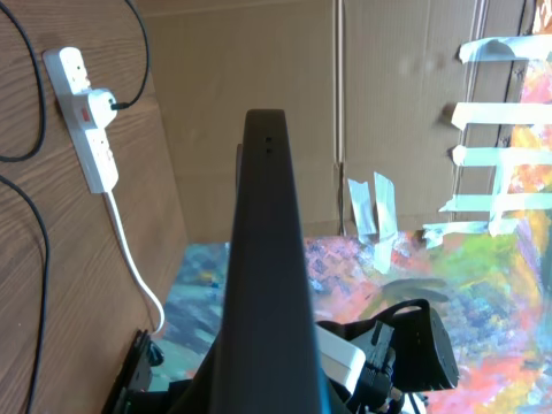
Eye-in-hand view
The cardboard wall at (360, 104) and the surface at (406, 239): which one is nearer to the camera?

the cardboard wall at (360, 104)

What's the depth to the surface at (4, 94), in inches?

15.8 in

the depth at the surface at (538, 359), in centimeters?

130.6 cm

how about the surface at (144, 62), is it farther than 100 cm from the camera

no

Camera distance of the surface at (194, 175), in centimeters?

99.6 cm

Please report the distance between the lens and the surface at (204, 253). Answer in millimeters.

1123 mm

